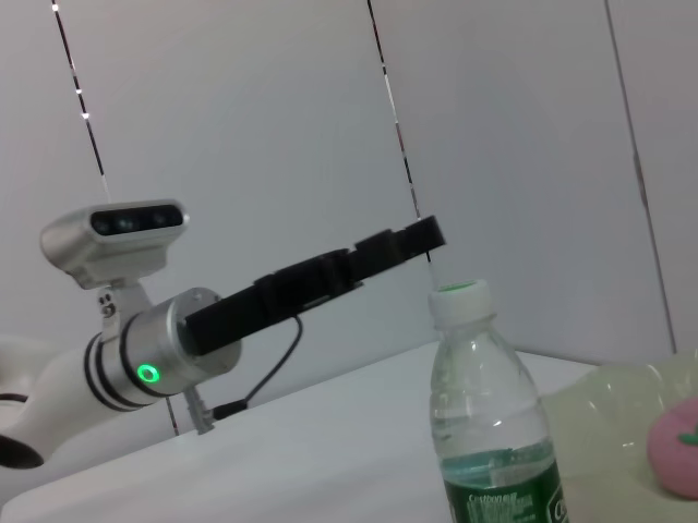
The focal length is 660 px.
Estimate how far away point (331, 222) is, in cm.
92.1
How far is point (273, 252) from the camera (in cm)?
89.4
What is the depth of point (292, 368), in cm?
91.3
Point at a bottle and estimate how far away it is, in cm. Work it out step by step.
Pixel: (493, 446)
Edge pixels: (430, 422), (538, 396)
Span in the image = √((538 − 430)² + (422 − 396)²) = 111 px
Real span ≈ 5.6 cm
Depth = focal length × real span ÷ span in the image = 660 × 5.6 ÷ 111 = 33.3 cm
